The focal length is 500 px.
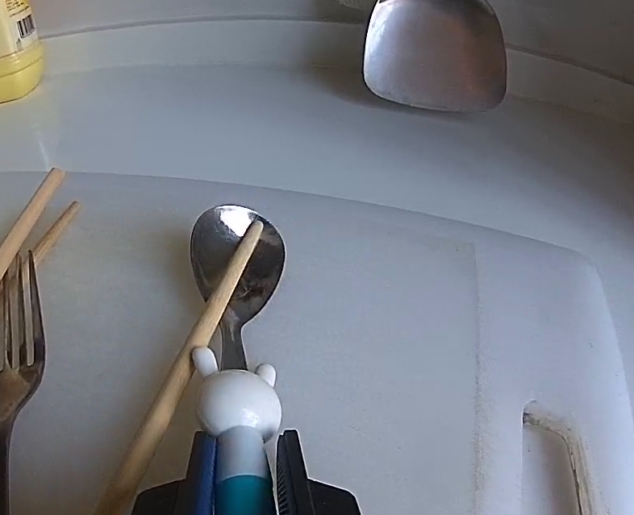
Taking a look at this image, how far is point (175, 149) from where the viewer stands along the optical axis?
10.68 inches

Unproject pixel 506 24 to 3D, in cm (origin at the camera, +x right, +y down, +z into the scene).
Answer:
(15.6, -19.2, 35.1)

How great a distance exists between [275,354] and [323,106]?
21.3 cm

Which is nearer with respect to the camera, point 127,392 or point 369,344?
point 127,392

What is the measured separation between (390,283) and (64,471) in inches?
4.99

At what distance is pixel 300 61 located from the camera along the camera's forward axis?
386 millimetres

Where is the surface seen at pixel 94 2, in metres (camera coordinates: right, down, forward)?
(-0.187, -0.241, 0.376)

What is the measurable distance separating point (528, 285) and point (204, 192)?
0.475 ft

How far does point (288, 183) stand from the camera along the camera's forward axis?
24.5 cm

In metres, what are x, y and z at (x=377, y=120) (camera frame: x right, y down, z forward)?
(0.040, -0.088, 0.307)

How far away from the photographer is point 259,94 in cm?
33.7

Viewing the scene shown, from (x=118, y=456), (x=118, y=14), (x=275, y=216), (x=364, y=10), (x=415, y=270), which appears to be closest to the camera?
(x=118, y=456)

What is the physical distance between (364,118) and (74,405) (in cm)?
24.5

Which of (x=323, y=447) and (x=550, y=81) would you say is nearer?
(x=323, y=447)

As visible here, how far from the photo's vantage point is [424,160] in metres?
0.271

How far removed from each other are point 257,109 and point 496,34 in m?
0.167

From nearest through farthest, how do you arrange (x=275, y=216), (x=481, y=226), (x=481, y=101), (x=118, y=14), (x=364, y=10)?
(x=275, y=216) < (x=481, y=226) < (x=481, y=101) < (x=364, y=10) < (x=118, y=14)

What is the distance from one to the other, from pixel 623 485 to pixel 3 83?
0.482m

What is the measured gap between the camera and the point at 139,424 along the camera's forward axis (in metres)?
0.129

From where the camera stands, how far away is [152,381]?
14.1 cm

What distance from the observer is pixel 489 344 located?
0.161m

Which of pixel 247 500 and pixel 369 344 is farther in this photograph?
pixel 369 344

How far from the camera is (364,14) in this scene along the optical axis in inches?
14.30
